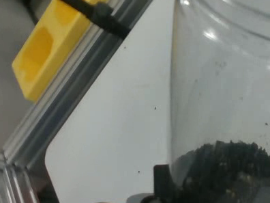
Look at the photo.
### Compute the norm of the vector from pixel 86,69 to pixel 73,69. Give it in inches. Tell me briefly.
Best guess: 1.0 in.

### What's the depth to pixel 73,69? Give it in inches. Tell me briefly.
Maybe 33.1 in.

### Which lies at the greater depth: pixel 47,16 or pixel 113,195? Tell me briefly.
Pixel 47,16, by depth.

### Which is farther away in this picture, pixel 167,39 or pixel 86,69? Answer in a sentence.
Pixel 86,69 is more distant.

